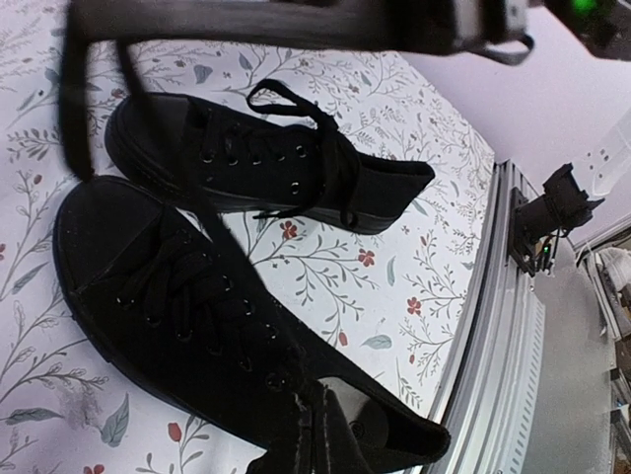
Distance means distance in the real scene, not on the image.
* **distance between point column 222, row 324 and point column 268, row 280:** 8.4 cm
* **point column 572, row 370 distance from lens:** 40.0 cm
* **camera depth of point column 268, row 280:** 22.8 cm
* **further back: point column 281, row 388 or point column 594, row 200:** point column 594, row 200
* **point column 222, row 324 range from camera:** 14.6 cm
